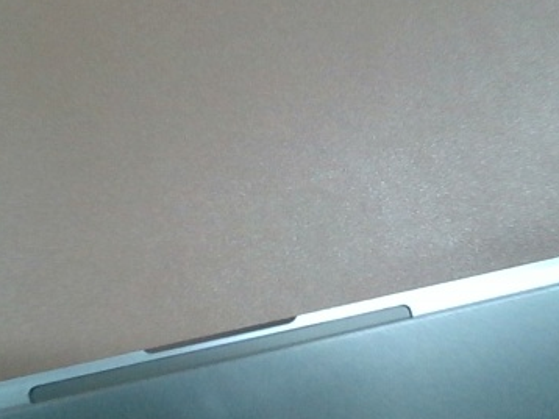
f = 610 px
Question: Camera-to-grey lid at pixel [473, 415] range? Use a full sentence.
Answer: The grey lid at pixel [473, 415] appears at a camera distance of 177 mm.

Question: Is distance camera to the spot at [445, 300] smaller than 89 mm?
Answer: No

Question: the spot at [178, 361] further than 450 mm from cam
Answer: No

Question: What is the depth value of the spot at [373, 85]? Use a full sentence.
Answer: The spot at [373, 85] lies at roughly 231 mm from the camera.

Question: Taking depth into account, what's the distance between the spot at [178, 361] and the grey lid at pixel [473, 415]? Use a full sentence.
Answer: Measured in 3D, the distance from the spot at [178, 361] to the grey lid at pixel [473, 415] is 94 mm.

Question: In this picture, how far from the camera is the spot at [397, 246]? Use a full sentence.
Answer: Measured from the camera, the spot at [397, 246] is 222 mm away.

Question: How far does the spot at [13, 36] lie from the point of view of this shot? Use a full sentence.
Answer: The spot at [13, 36] is at a depth of 225 mm.

Question: Are the camera and the spot at [297, 186] less than 440 mm apart?
Answer: Yes

